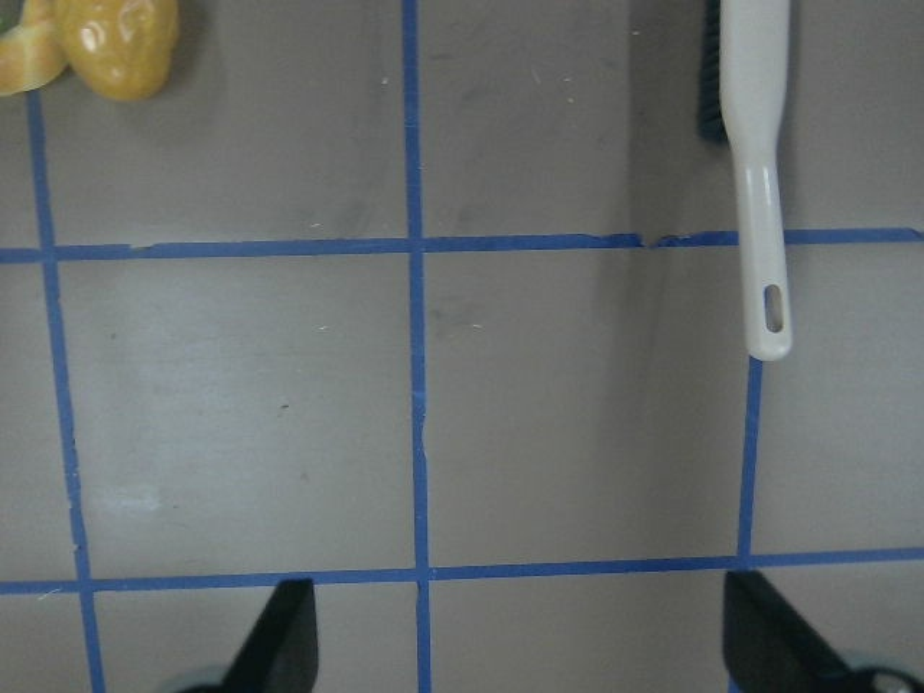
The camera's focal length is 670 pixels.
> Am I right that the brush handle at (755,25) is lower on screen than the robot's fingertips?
no
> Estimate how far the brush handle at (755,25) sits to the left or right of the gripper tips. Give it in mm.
right 154
